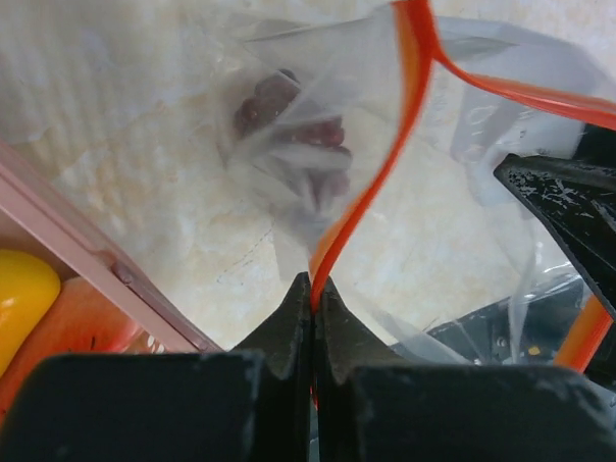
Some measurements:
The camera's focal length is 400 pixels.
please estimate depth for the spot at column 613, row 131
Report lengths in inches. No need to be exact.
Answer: 6 in
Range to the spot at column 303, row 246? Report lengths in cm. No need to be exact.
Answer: 36 cm
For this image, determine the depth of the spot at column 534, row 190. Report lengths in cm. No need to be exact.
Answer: 15 cm
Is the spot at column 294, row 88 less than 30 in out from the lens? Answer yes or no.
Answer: Yes
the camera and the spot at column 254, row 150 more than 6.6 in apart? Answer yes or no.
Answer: Yes
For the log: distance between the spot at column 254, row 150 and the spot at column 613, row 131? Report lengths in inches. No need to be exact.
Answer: 9 in
